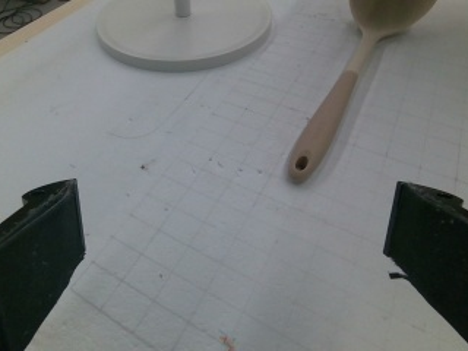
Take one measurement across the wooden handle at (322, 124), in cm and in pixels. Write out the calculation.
Physical size ≈ 2.2 cm
Edges: (311, 118), (335, 132)
Apparent size = √((335 - 311)² + (132 - 118)²) = 28 px
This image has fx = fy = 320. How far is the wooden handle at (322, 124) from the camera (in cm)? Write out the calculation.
Distance from the camera = focal length · physical size / apparent size = 320 · 2.2 / 28 = 25.1 cm
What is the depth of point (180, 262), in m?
0.197
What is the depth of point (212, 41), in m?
0.342
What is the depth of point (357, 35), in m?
0.363
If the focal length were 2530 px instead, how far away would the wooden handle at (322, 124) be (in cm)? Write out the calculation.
Distance from the camera = focal length · physical size / apparent size = 2530 · 2.2 / 28 = 198.8 cm
